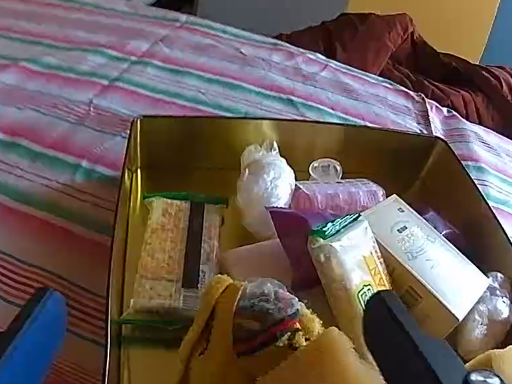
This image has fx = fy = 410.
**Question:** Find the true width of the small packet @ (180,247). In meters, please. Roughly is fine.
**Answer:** About 0.05 meters

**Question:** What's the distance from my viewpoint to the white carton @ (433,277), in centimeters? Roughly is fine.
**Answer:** About 22 centimeters

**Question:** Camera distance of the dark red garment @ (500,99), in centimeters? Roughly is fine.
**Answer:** About 55 centimeters

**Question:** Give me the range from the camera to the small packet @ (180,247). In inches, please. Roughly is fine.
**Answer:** About 10 inches

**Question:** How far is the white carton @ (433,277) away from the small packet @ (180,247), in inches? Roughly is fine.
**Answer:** About 6 inches

